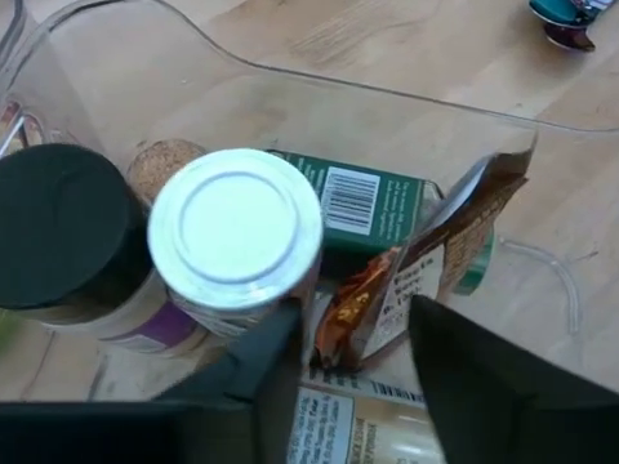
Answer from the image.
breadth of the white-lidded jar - 47 mm
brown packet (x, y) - x=412, y=282
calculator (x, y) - no calculator visible
